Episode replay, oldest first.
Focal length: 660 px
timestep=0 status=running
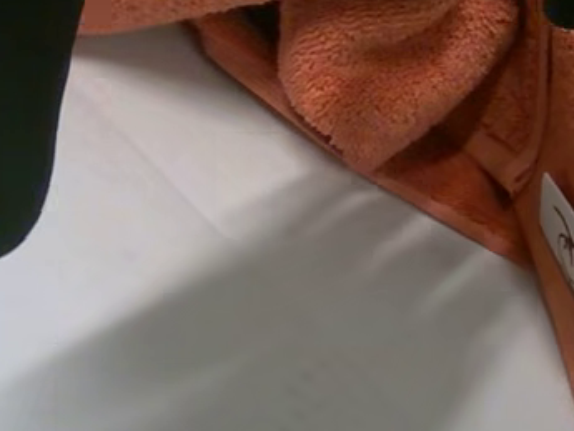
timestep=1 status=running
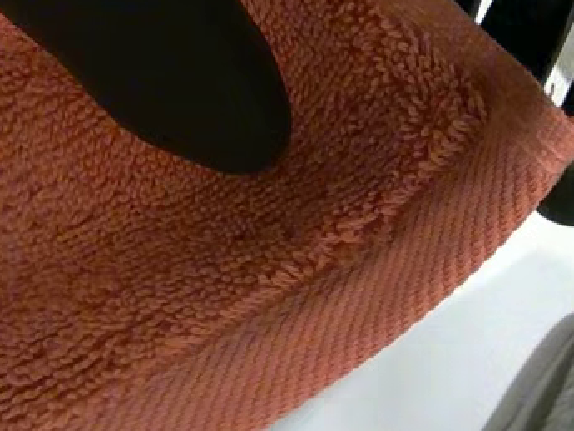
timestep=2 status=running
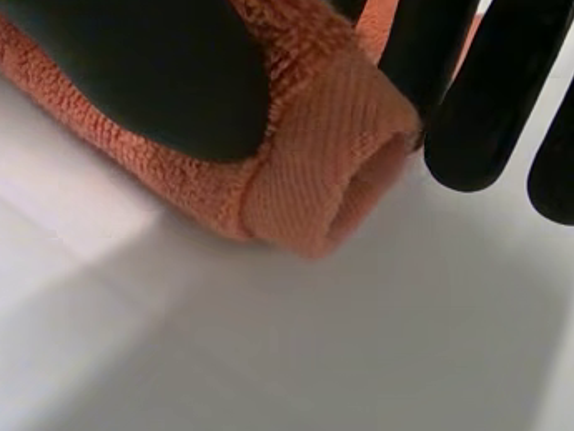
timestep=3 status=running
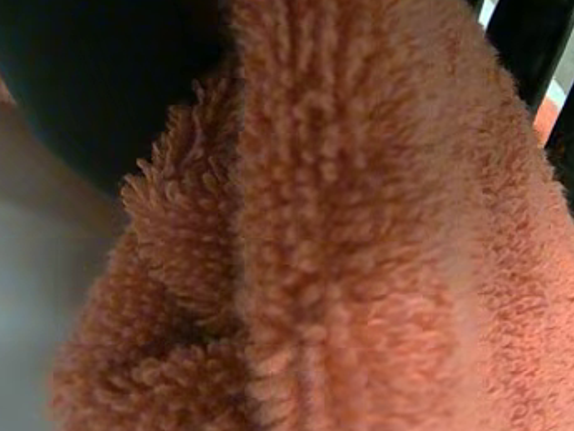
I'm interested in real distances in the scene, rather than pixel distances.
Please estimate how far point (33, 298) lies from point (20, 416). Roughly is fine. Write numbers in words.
Two centimetres
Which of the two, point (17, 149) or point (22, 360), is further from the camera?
Point (17, 149)
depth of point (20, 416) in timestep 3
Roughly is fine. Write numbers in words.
Eleven centimetres
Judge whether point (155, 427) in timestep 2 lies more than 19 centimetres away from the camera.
No
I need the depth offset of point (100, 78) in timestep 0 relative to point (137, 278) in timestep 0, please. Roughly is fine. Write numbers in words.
Six centimetres
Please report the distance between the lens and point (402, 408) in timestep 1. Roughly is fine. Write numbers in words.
Twenty-four centimetres
